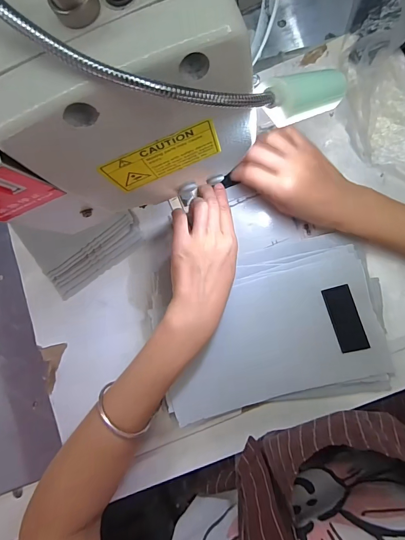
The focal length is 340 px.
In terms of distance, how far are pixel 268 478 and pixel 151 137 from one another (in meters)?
0.267

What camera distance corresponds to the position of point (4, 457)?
401 mm

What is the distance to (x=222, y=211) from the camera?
33.7 centimetres

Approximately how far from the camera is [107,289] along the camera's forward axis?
0.389 metres

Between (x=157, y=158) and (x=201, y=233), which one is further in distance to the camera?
(x=201, y=233)

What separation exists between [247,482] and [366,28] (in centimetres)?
45.5

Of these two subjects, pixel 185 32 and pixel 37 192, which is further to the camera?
pixel 37 192

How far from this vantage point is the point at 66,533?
309 millimetres

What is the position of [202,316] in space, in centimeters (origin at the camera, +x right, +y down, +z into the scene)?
(0.1, 3.9, 31.1)

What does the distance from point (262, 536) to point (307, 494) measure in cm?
5.3

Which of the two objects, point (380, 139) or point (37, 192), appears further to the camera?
point (380, 139)

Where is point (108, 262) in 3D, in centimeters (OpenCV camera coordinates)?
(-10.5, -1.1, 38.8)

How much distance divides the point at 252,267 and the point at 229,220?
0.056m

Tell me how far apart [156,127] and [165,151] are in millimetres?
20

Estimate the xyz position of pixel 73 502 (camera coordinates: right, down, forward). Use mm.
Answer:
(-107, 190, 315)

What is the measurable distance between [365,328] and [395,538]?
14.4 centimetres

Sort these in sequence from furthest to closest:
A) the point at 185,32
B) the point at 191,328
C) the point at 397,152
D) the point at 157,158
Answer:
1. the point at 397,152
2. the point at 191,328
3. the point at 157,158
4. the point at 185,32

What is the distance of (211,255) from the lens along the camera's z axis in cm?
31.4

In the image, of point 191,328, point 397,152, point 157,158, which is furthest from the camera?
point 397,152

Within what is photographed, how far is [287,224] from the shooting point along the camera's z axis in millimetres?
362

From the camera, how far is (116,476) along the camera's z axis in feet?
1.095

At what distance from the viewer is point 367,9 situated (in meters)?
0.330

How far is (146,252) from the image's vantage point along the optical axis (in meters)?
0.387
